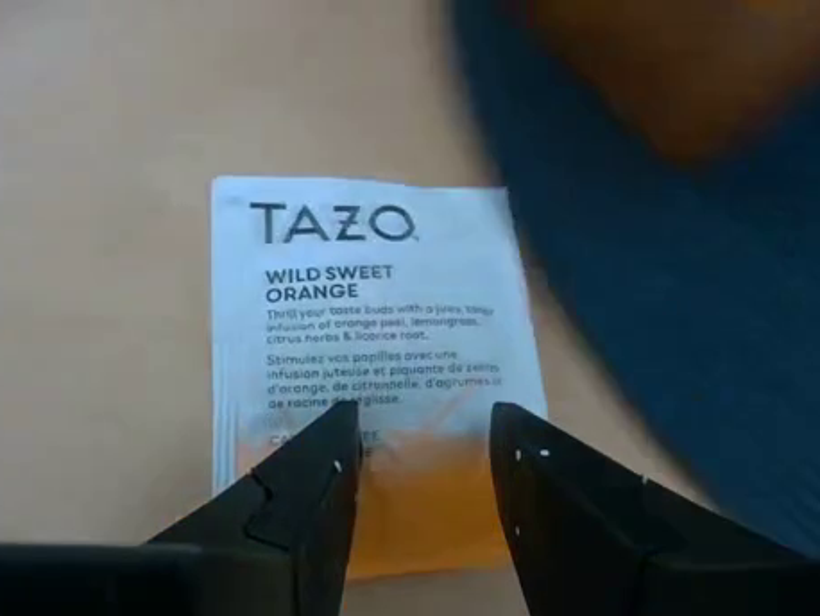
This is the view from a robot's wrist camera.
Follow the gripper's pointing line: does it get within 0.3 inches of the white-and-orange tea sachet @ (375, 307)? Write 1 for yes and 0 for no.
0
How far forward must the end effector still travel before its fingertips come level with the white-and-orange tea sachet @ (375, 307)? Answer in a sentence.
In the pointing direction, the distance still to close between the jaws and the white-and-orange tea sachet @ (375, 307) is 23 millimetres.
